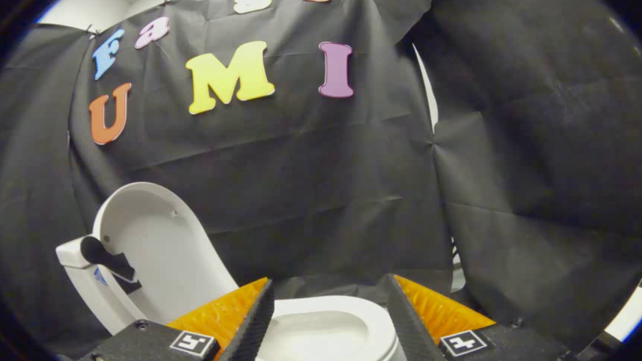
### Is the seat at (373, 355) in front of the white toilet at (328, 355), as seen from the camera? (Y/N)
Y.

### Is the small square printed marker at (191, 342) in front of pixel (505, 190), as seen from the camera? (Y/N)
Y.

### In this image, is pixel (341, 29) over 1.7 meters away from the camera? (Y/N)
N.

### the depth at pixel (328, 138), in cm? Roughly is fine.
Roughly 103 centimeters.

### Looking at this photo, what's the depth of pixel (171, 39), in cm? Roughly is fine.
Roughly 81 centimeters.

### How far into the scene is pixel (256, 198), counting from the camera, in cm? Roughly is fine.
Roughly 104 centimeters.

